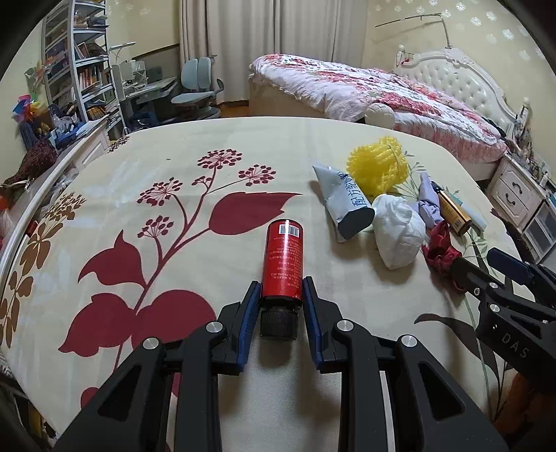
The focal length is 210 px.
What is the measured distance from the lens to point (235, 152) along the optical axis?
0.260 metres

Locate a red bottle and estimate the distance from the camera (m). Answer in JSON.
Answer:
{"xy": [282, 263], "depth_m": 0.112}

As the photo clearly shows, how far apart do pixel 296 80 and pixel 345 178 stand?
956 mm

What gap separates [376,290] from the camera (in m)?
0.134

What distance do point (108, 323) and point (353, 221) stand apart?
197mm

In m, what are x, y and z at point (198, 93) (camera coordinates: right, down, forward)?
(-0.849, -1.481, 1.780)

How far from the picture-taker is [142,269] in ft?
0.467

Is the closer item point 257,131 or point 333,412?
point 333,412

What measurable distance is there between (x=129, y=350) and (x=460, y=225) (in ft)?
0.994

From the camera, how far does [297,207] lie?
0.188 metres

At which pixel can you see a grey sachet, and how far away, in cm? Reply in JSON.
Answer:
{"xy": [342, 202], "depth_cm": 15.5}

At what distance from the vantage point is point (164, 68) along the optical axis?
5.645 ft

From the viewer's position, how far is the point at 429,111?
63.5 centimetres

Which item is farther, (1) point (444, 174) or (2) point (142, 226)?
(1) point (444, 174)

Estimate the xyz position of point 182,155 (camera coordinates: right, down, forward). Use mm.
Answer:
(-134, -108, 260)

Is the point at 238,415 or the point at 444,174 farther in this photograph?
the point at 444,174

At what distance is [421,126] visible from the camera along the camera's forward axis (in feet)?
1.890

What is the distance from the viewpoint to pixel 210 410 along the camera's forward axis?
0.039 meters

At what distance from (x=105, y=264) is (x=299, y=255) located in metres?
0.168

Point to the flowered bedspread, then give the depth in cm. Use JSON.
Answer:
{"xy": [347, 87], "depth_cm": 60.0}
